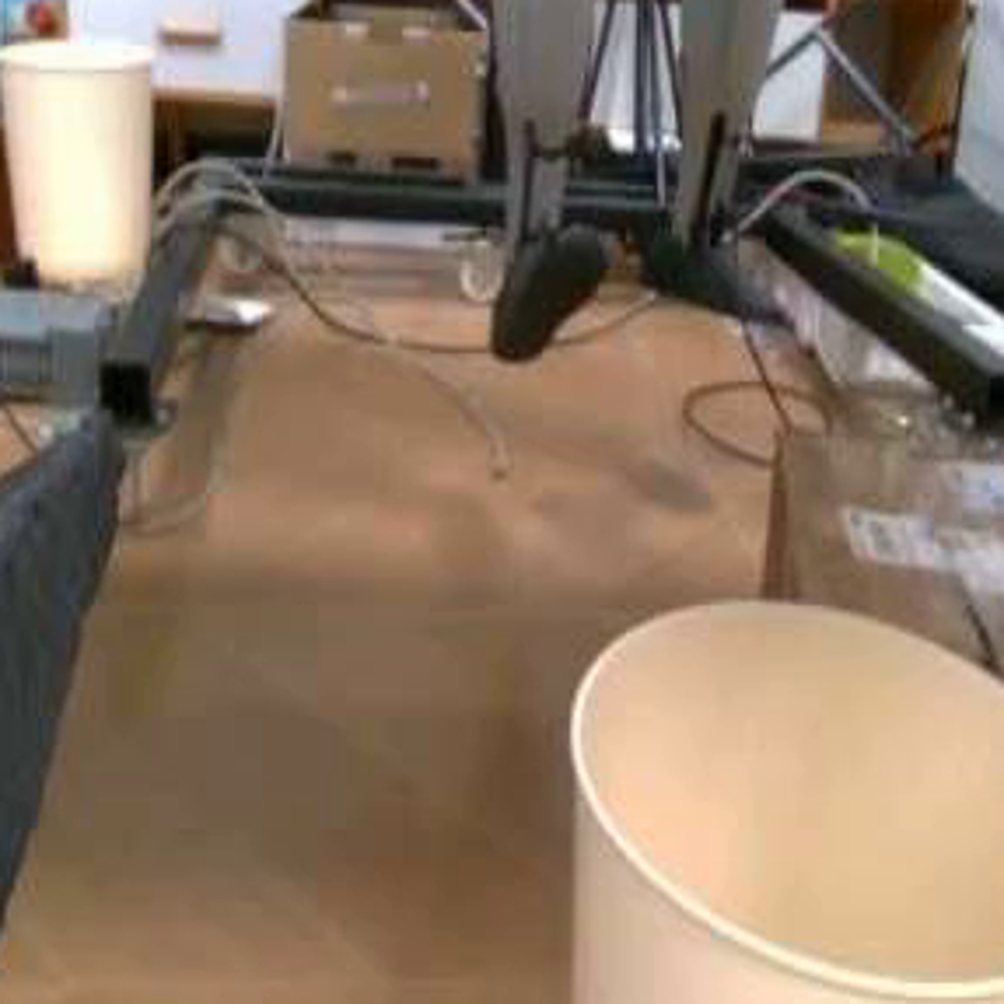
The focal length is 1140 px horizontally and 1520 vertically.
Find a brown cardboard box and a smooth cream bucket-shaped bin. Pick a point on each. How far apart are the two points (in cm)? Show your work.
Brown cardboard box: pixel (383, 78), depth ~ 205.2 cm
Smooth cream bucket-shaped bin: pixel (78, 96), depth ~ 172.5 cm
Gap across the image ~ 44.7 cm
Depth gap = 205.2 - 172.5 = 32.7 cm
Distance = sqrt(gap across the image**2 + depth gap**2) = sqrt(44.7**2 + 32.7**2) = 55.4 cm
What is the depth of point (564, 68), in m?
1.10
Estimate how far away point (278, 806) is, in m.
0.88
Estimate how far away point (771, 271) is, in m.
1.94
